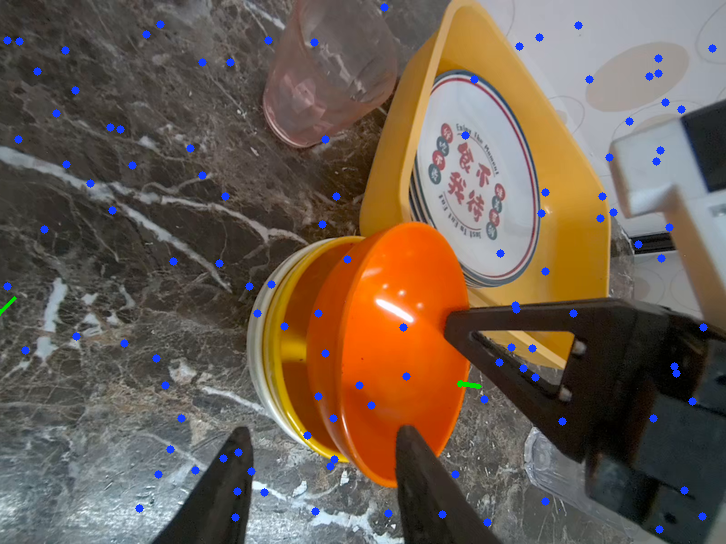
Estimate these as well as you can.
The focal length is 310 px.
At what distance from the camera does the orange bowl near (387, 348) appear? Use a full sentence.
In camera coordinates, the orange bowl near (387, 348) has a depth of 18 cm.
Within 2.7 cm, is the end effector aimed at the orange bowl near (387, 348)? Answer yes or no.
No
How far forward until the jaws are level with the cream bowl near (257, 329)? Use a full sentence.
The forward distance from the fingertips along the tool axis to the cream bowl near (257, 329) is 6 cm.
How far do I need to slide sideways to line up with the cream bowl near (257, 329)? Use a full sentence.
I need to move sideways to line up with the cream bowl near (257, 329), and the move is 3 cm to the left.
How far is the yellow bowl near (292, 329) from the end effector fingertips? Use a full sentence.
The yellow bowl near (292, 329) lies roughly 5 cm from the fingertips.
